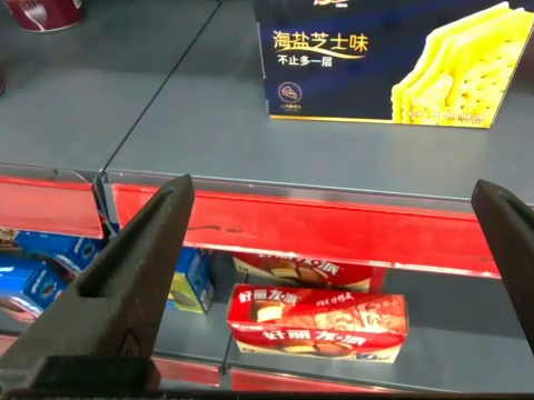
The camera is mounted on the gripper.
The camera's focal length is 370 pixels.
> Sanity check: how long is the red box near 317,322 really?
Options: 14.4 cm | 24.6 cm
24.6 cm
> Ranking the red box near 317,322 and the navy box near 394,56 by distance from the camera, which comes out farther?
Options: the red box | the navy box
the red box
